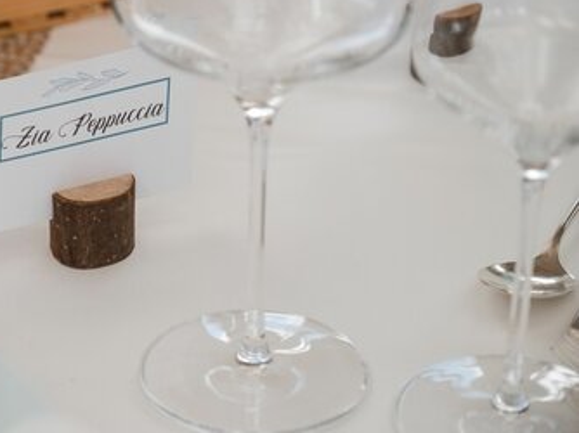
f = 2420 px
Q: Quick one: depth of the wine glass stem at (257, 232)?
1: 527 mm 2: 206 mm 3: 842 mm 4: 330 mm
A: 3
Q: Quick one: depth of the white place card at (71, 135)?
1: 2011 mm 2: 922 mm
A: 2
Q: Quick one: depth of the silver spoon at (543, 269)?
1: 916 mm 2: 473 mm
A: 1
